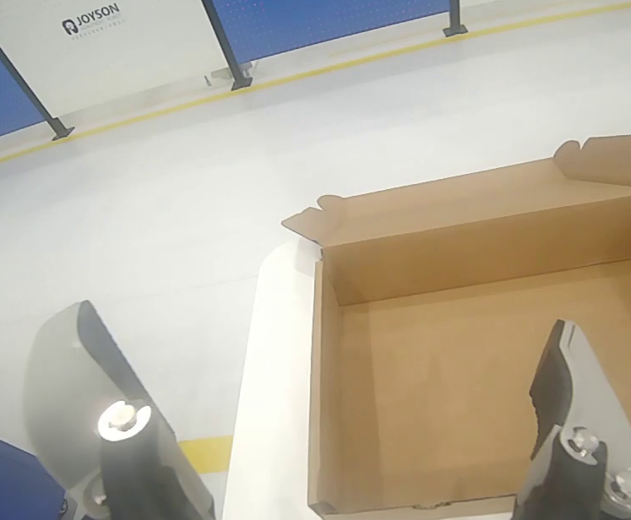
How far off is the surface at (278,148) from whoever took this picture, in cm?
228
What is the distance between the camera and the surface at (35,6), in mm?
2783
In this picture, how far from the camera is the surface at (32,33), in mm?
2897
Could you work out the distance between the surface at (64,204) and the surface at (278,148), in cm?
130
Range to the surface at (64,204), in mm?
2489
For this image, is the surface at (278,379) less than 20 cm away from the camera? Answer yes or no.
No
